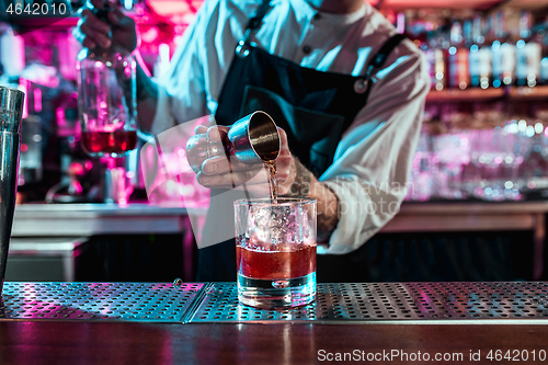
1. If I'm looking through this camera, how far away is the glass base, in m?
0.77 m
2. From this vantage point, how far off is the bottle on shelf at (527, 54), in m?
2.24 m
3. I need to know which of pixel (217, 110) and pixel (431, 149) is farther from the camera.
pixel (431, 149)
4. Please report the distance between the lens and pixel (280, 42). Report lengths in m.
1.28 m
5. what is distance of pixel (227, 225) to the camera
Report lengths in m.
1.28 m
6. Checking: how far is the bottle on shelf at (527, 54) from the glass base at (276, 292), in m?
1.77 m
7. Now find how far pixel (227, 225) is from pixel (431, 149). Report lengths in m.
1.24 m
